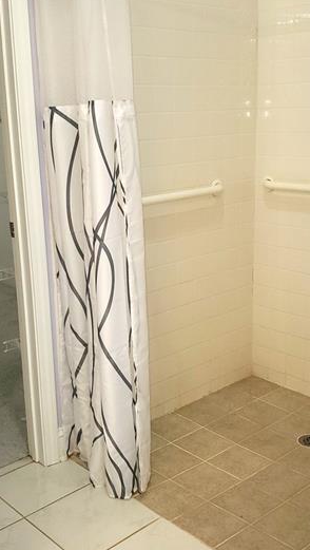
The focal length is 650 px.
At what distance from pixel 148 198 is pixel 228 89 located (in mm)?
681

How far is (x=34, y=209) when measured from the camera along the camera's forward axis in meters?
2.22

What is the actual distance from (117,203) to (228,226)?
95 centimetres

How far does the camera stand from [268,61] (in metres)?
2.78

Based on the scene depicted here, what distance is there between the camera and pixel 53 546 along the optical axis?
202 centimetres

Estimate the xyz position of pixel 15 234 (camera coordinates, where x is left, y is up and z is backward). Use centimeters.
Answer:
(49, 14, -229)

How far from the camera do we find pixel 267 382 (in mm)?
3099

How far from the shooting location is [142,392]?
2188 mm

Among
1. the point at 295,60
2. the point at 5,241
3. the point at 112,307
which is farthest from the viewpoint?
the point at 5,241

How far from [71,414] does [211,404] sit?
0.73 meters

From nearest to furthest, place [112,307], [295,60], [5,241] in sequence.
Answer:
[112,307]
[295,60]
[5,241]

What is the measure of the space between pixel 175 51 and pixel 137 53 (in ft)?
0.64

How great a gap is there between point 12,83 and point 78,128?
10.5 inches

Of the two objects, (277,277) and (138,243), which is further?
(277,277)

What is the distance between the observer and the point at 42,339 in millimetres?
2335

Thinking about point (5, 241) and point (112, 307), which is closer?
point (112, 307)

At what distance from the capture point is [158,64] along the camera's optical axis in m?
2.50

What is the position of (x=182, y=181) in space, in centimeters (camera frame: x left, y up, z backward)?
(-12, 39, -268)

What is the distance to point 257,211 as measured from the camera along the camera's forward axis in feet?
9.78

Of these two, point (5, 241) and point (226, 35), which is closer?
point (226, 35)

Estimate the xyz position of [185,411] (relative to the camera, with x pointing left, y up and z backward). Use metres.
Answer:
(-0.13, -0.59, -2.86)

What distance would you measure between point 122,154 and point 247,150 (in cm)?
102

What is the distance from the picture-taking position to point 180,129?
2622 millimetres
